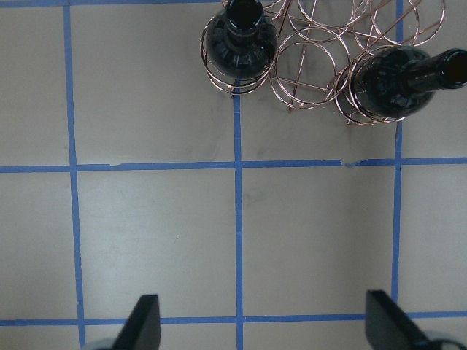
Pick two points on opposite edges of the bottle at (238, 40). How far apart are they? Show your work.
Actual size: about 6.9 cm
Edges: (206, 40), (276, 40)
Apparent size = 276 - 206 = 70 px
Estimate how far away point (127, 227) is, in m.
0.505
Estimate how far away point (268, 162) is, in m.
0.498
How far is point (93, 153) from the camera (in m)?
0.496
